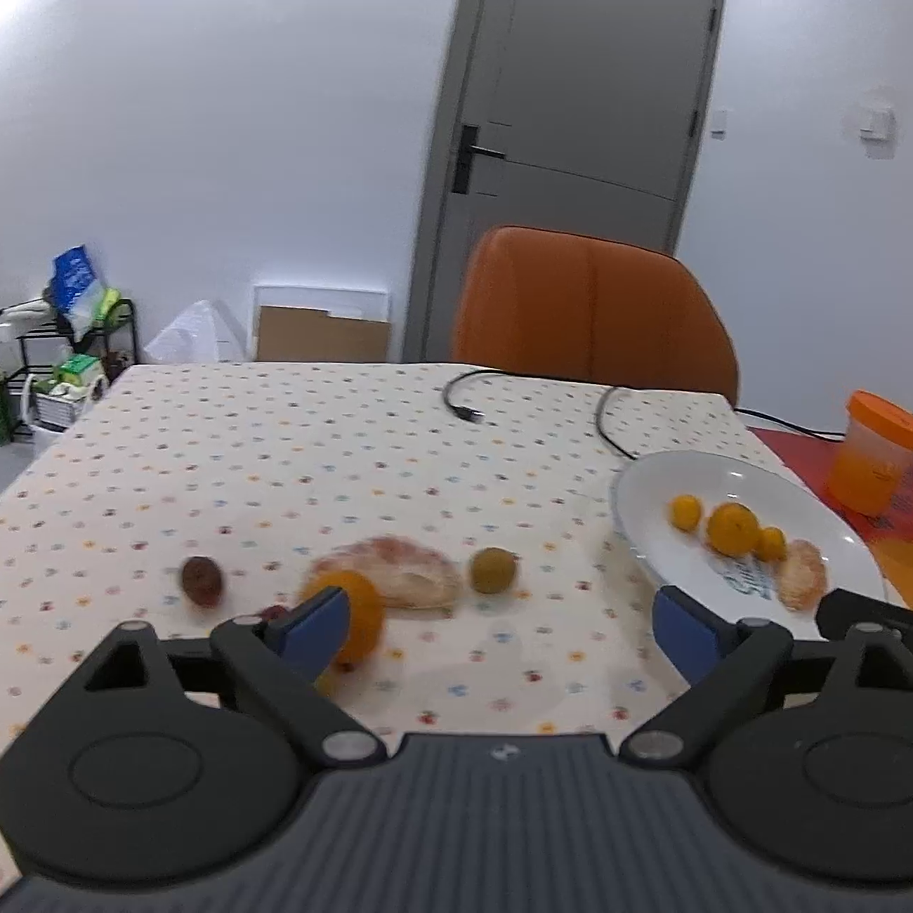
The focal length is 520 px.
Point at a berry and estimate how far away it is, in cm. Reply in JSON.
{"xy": [201, 581], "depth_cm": 22.2}
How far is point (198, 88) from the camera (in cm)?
109.1
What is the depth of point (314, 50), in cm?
112.2
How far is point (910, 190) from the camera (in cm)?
68.9
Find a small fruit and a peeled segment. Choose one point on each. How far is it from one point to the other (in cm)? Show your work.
Small fruit: pixel (491, 571), depth: about 27.2 cm
Peeled segment: pixel (404, 573), depth: about 26.1 cm
Difference across the image: about 4.4 cm
Depth difference = 27.2 - 26.1 = 1.1 cm
Straight-line distance = sqrt(difference across the image^2 + depth difference^2) = sqrt(4.4^2 + 1.1^2) = 4.5 cm
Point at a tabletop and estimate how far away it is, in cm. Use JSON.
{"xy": [284, 457], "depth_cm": 35.3}
